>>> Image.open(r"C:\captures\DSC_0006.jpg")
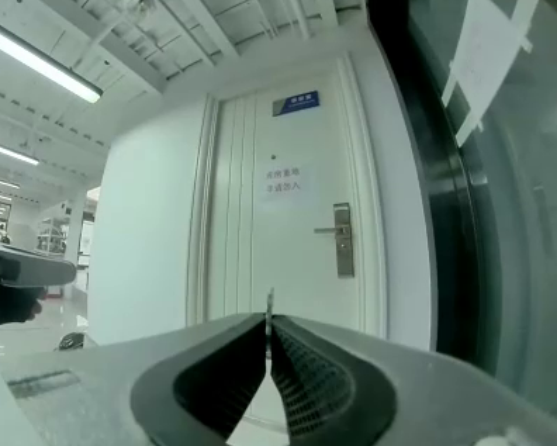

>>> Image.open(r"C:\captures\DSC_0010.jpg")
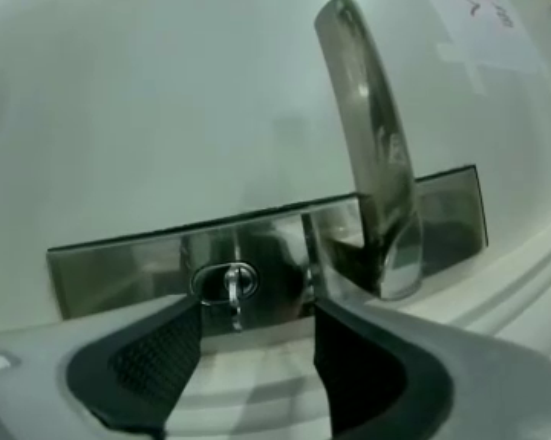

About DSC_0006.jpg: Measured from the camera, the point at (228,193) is 1.2 m away.
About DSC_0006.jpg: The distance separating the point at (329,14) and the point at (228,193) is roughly 1.5 m.
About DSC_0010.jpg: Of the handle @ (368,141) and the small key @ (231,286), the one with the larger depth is the small key.
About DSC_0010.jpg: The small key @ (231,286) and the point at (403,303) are 0.1 m apart.
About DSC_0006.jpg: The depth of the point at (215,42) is 1.3 m.
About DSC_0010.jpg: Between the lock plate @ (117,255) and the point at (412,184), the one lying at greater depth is the lock plate @ (117,255).
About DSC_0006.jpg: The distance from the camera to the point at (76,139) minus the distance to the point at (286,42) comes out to 1.3 m.
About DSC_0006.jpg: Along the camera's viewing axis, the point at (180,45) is 1.4 m out.
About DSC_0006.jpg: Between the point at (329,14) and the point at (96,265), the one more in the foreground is the point at (329,14).
